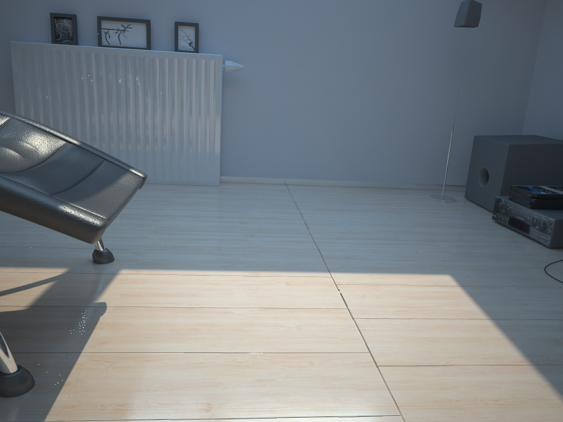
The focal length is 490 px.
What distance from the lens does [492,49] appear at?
3165 mm

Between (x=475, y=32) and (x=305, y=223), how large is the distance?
5.92 ft

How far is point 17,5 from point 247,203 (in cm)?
177

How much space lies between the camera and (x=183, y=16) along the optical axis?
293 centimetres

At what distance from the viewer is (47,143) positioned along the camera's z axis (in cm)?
147

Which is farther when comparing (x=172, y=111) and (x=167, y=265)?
(x=172, y=111)

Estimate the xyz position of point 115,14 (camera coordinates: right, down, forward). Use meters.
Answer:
(-0.98, -1.17, 2.89)

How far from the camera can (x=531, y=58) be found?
320 centimetres

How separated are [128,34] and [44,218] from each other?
218 cm

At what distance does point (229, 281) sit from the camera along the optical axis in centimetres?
167

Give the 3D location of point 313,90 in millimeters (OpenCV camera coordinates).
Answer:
(206, -769, 3123)

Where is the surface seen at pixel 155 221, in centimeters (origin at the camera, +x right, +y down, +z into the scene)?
(-59, 5, 230)

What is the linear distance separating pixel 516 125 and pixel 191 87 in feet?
7.15

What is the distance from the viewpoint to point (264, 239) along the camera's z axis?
2.12 m

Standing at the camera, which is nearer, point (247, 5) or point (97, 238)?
point (97, 238)

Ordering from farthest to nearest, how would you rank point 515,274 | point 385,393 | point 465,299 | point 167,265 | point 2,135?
point 515,274, point 167,265, point 465,299, point 2,135, point 385,393

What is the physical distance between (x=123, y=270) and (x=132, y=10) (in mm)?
1863

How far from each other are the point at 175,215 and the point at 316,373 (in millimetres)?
1422

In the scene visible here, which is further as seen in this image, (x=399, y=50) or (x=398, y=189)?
(x=398, y=189)

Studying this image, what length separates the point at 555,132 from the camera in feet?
9.85

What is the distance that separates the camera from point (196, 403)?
104 centimetres

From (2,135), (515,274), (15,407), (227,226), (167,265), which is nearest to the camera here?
(15,407)

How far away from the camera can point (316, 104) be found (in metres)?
3.15
